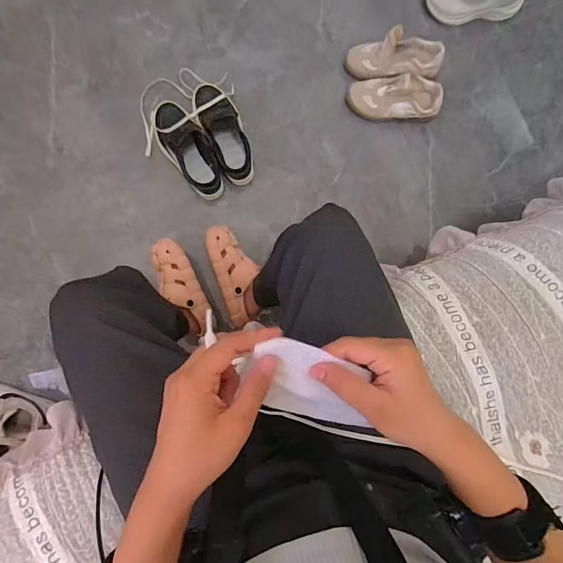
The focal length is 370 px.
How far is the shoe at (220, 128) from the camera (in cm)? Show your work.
Edges: (203, 83), (249, 183)
True size across the view ≈ 26.9 cm
Size in the image = √((249 - 203)² + (183 - 83)²) = 110 px
Distance = focal length · true size / size in the image = 370 · 26.9 / 110 = 90.5 cm
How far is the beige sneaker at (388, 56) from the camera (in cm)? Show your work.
Edges: (345, 55), (444, 55)
True size across the view ≈ 24.0 cm
Size in the image = 444 - 345 = 99 px
Distance = focal length · true size / size in the image = 370 · 24.0 / 99 = 89.7 cm
